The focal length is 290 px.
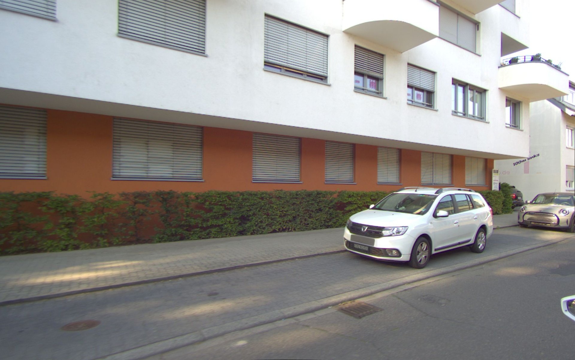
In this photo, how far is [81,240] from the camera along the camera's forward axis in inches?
285

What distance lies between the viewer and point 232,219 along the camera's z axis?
28.1 ft

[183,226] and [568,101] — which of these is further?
[568,101]

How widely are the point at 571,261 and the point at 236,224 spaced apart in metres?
8.18

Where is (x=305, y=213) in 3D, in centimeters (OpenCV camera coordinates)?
(51, 99, 983)

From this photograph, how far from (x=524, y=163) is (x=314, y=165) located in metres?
18.7

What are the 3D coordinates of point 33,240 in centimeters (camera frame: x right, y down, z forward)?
(-587, 128, 676)

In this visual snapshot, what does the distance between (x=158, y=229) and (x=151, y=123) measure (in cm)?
281

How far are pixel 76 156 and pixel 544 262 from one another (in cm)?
1096

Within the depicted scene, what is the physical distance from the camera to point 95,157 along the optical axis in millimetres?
7384

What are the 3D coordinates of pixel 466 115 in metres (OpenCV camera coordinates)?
(8.41, -3.07, 14.05)

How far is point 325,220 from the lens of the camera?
1075 centimetres

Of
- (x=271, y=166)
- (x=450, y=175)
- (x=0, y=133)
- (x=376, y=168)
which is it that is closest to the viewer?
(x=0, y=133)

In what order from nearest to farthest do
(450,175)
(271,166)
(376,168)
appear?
1. (271,166)
2. (376,168)
3. (450,175)

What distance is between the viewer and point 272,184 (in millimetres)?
9983

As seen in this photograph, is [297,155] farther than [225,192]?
Yes

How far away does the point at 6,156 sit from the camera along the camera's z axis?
6.62 m

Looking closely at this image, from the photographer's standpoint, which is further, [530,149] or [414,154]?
[530,149]

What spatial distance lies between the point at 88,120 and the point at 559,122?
26.3m

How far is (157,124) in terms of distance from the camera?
27.1ft

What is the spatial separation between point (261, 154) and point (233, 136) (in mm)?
1168

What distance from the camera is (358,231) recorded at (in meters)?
6.09

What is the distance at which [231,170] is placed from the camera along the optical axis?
9246mm
